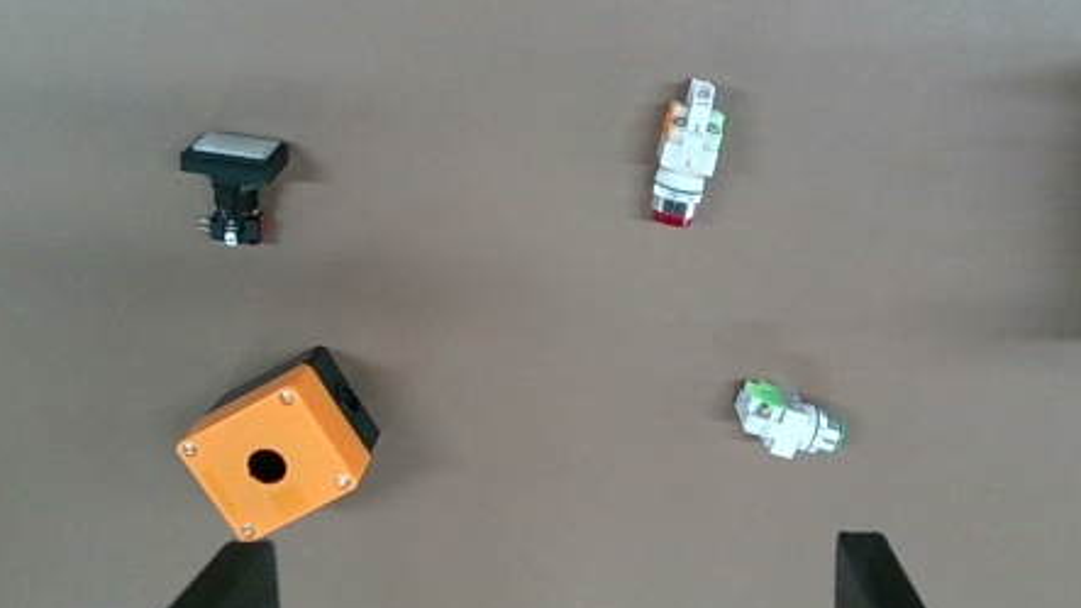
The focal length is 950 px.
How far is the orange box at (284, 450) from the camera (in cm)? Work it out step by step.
Physical size: about 8.0 cm
Opposite edges: (243, 387), (320, 506)
Size in the image = sqrt((320 - 243)^2 + (506 - 387)^2) = 142 px
Depth = focal length * physical size / size in the image = 950 * 8.0 / 142 = 53.5 cm
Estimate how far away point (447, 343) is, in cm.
57.9
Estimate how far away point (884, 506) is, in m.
0.613
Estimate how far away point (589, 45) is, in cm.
54.0
